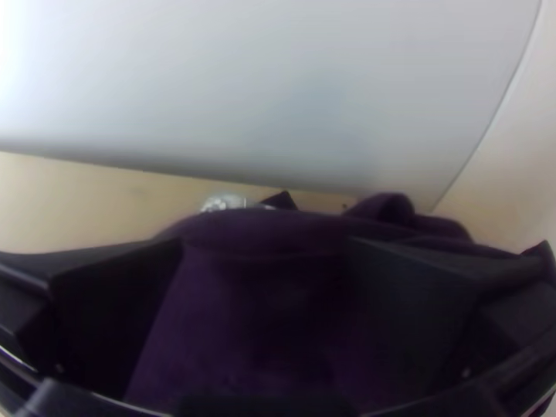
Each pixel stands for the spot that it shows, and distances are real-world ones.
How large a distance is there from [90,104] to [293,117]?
1.258ft

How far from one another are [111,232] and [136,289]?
28.1cm

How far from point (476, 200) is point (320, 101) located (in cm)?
42.7

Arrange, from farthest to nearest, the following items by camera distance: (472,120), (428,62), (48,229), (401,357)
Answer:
(472,120)
(428,62)
(48,229)
(401,357)

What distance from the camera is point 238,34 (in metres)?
0.305

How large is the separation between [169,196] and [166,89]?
0.180m

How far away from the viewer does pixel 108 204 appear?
318mm

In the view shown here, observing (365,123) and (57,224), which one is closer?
(57,224)

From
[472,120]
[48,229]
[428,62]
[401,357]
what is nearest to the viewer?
[401,357]

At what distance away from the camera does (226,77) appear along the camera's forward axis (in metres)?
0.360

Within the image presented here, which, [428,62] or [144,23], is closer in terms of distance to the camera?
[144,23]

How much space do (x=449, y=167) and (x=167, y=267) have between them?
59.1 centimetres

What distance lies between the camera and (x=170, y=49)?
1.042 ft

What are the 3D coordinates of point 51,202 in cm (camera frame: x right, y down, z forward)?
(-34.4, 0.4, 29.5)

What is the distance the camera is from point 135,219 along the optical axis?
313 mm

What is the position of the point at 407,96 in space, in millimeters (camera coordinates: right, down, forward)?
(217, -178, 374)

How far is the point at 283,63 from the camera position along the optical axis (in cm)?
34.2

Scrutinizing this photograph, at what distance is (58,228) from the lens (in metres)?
0.277

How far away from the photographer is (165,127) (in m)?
0.428

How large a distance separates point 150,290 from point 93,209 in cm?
31.3

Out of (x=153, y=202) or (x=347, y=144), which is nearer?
(x=153, y=202)

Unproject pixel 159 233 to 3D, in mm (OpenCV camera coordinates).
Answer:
(-147, 34, 308)

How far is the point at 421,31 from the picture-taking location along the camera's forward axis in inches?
11.07
